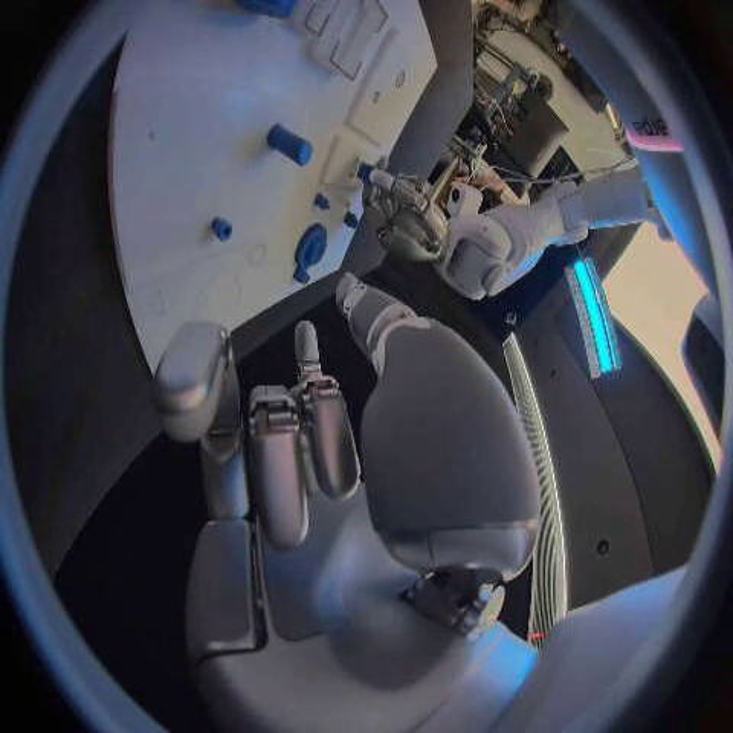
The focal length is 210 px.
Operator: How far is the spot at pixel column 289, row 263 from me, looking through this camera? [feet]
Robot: 0.9 ft
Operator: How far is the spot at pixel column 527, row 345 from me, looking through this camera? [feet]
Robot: 7.2 ft
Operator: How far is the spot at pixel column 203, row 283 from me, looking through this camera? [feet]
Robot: 0.5 ft
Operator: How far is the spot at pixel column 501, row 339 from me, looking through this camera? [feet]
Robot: 8.0 ft
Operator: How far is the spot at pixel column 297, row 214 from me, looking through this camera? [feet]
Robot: 0.7 ft
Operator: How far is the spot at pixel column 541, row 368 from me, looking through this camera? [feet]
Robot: 5.8 ft
